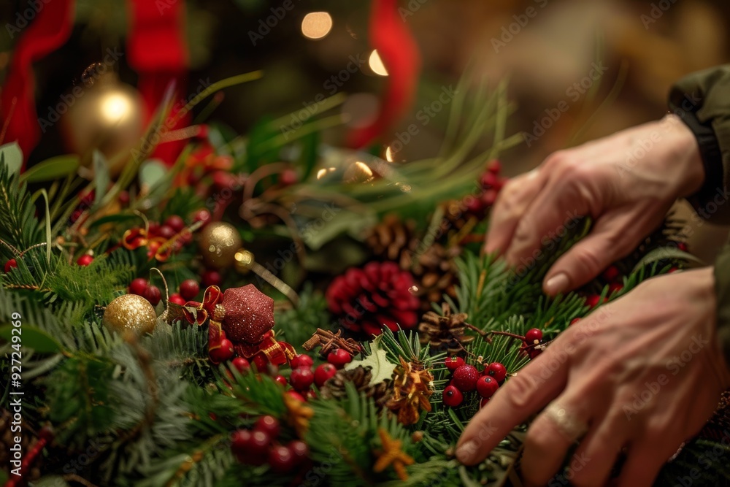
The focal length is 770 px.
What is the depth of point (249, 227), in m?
0.501
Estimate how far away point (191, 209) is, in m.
0.483
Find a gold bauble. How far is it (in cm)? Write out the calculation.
Position in the image: (102, 119)
Opposite edges: (87, 77), (120, 169)
Size in pixels = √((120 − 87)² + (169 − 77)²) = 98 px
True size ≈ 6.9 cm
Depth = focal length × true size ÷ size in pixels = 770 × 6.9 ÷ 98 = 54.2 cm
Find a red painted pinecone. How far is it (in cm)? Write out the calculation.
Position in the image: (374, 298)
Opposite edges: (326, 296), (417, 300)
Size in pixels = √((417 − 326)² + (300 − 296)²) = 91 px
True size ≈ 5.5 cm
Depth = focal length × true size ÷ size in pixels = 770 × 5.5 ÷ 91 = 46.5 cm
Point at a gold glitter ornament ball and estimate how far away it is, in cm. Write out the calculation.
Position in the image: (130, 315)
Opposite edges: (104, 314), (156, 317)
Size in pixels = √((156 − 104)² + (317 − 314)²) = 52 px
True size ≈ 2.5 cm
Depth = focal length × true size ÷ size in pixels = 770 × 2.5 ÷ 52 = 37.0 cm
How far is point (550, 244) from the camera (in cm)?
46.1
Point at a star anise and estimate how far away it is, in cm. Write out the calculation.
Position in the image: (331, 342)
Opposite edges: (304, 342), (359, 346)
Size in pixels = √((359 − 304)² + (346 − 342)²) = 55 px
True size ≈ 2.8 cm
Depth = focal length × true size ÷ size in pixels = 770 × 2.8 ÷ 55 = 39.2 cm
